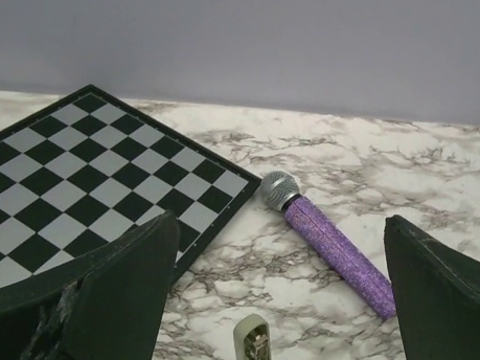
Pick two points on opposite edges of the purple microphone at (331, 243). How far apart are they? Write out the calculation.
Real size ≈ 3.8 cm
Opposite edges: (320, 255), (342, 233)
Apparent size = √((342 - 320)² + (255 - 233)²) = 31 px
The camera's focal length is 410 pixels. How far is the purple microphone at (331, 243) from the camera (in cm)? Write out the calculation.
Distance from the camera = focal length · real size / apparent size = 410 · 3.8 / 31 = 50.3 cm
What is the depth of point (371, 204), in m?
0.623
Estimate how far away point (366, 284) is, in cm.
48.8
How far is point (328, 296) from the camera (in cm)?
49.9
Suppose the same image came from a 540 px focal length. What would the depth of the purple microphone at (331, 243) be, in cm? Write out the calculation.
Distance from the camera = focal length · real size / apparent size = 540 · 3.8 / 31 = 66.2 cm
